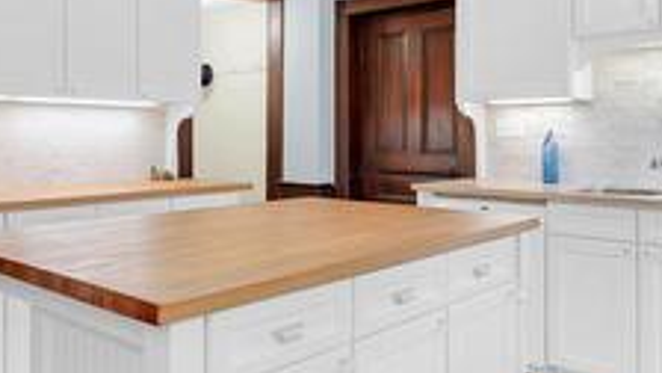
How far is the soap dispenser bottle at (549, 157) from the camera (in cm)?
372.1
